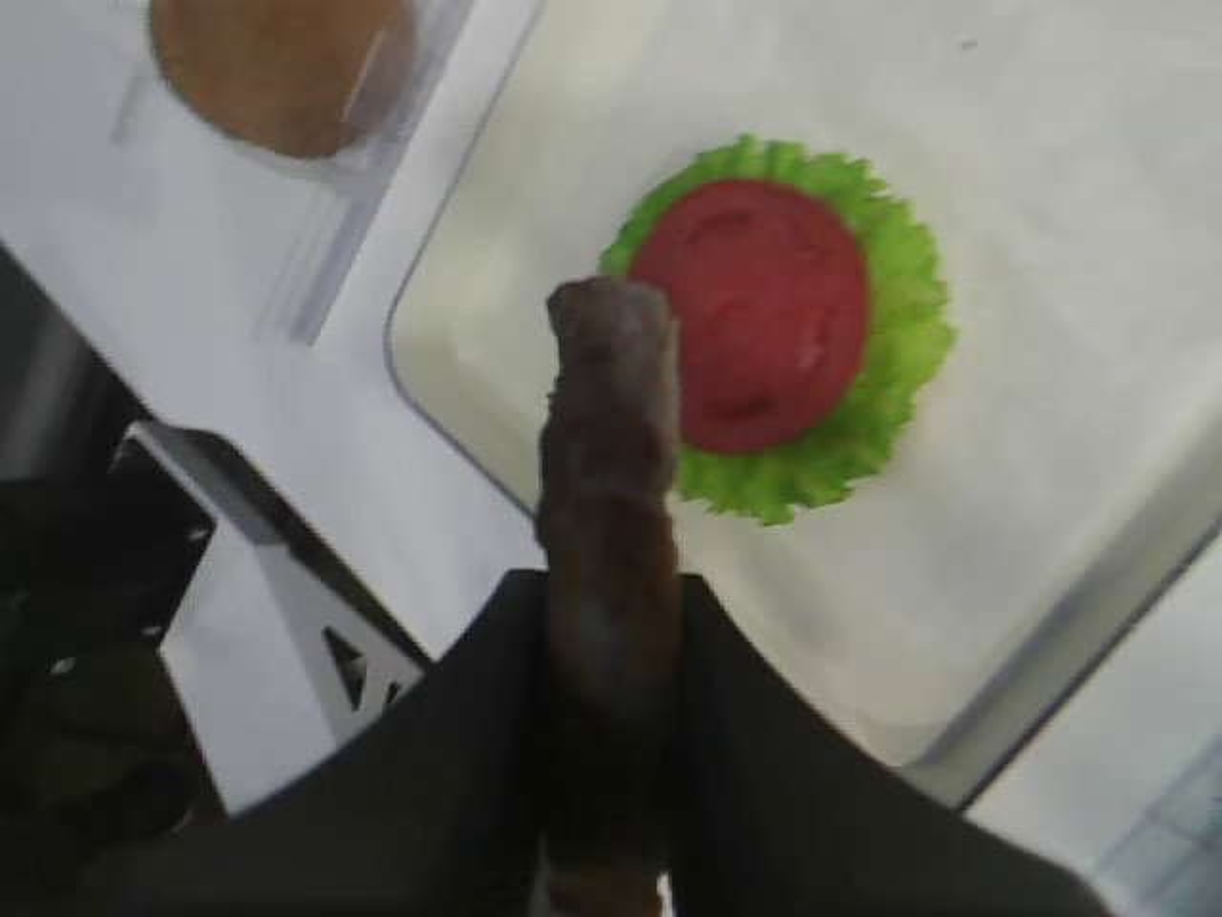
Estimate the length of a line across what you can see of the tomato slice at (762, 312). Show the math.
Physical span ≈ 7.9 cm
Edges: (719, 182), (801, 430)
Span in pixels = sqrt((801 - 719)^2 + (430 - 182)^2) = 261 px
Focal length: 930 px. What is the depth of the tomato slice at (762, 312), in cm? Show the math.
Distance = focal length * physical span / span in pixels = 930 * 7.9 / 261 = 28.1 cm
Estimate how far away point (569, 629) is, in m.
0.096
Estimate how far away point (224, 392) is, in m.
0.449
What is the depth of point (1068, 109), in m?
0.257
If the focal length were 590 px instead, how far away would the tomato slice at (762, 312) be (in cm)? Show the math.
Distance = focal length * physical span / span in pixels = 590 * 7.9 / 261 = 17.9 cm
